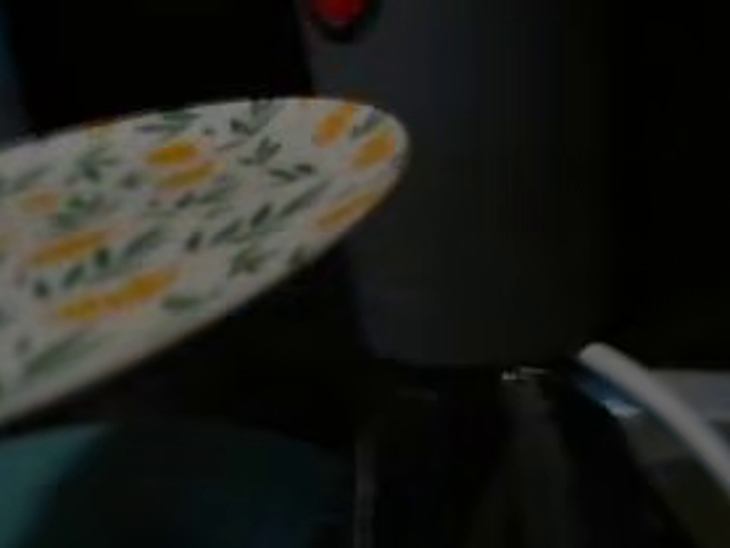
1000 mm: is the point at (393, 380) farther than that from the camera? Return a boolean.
false
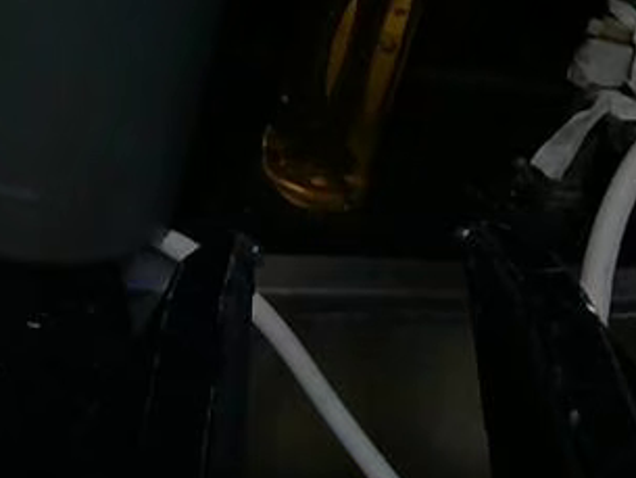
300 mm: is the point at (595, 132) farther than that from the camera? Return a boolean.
true
